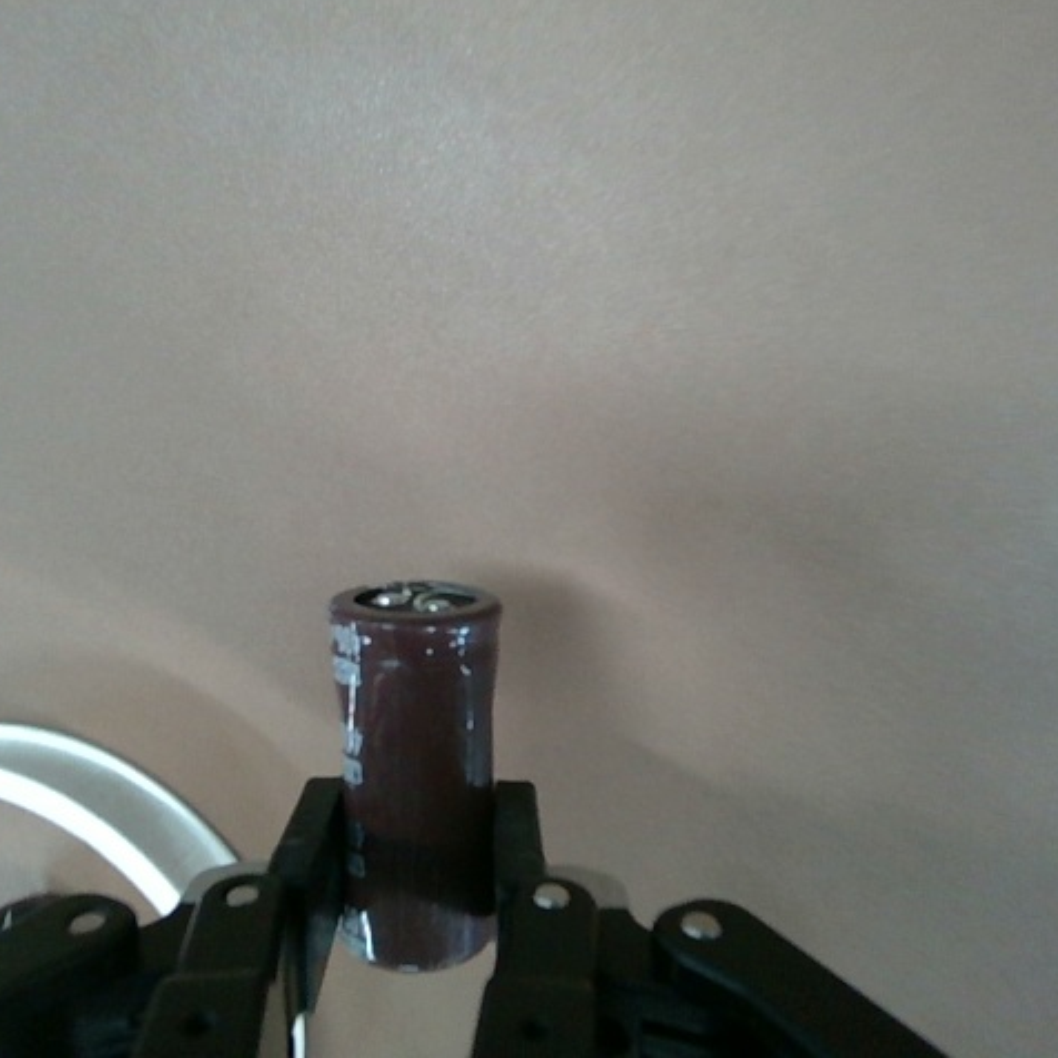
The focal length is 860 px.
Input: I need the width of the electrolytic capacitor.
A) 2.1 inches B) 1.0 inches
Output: B)
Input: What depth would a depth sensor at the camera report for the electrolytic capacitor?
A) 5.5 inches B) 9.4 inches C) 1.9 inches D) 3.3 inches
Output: A)
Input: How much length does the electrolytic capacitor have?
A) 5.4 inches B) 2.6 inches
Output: B)
